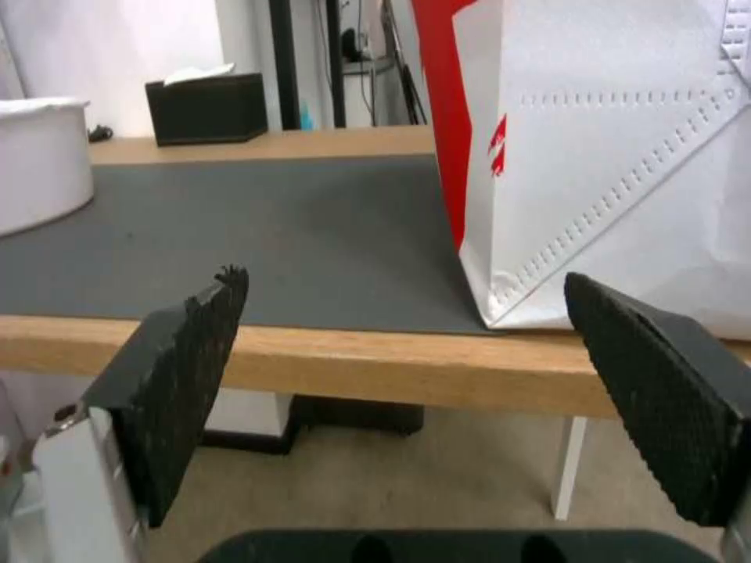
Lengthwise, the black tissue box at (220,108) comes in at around 0.229 m.
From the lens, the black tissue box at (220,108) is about 0.750 m away.
